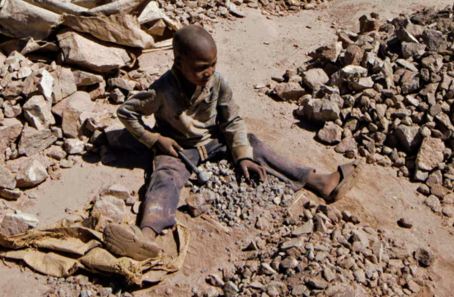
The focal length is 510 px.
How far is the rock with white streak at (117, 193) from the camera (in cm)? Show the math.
Opposite edges: (101, 190), (130, 196)
Actual size ≈ 23.2 cm
Size in pixels = sqrt((130 - 101)^2 + (196 - 190)^2) = 30 px
Distance = focal length * actual size / size in pixels = 510 * 23.2 / 30 = 394.4 cm
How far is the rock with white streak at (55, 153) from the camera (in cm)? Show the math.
Opposite edges: (47, 149), (65, 156)
Actual size ≈ 17.3 cm
Size in pixels = sqrt((65 - 47)^2 + (156 - 149)^2) = 19 px
Distance = focal length * actual size / size in pixels = 510 * 17.3 / 19 = 464.4 cm
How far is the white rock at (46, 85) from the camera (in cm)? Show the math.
Opposite edges: (42, 69), (50, 102)
Actual size ≈ 31.9 cm
Size in pixels = sqrt((50 - 42)^2 + (102 - 69)^2) = 34 px
Distance = focal length * actual size / size in pixels = 510 * 31.9 / 34 = 478.5 cm
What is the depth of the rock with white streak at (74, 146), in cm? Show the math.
Opposite edges: (62, 146), (84, 146)
Actual size ≈ 19.0 cm
Size in pixels = 84 - 62 = 22 px
Distance = focal length * actual size / size in pixels = 510 * 19.0 / 22 = 440.5 cm
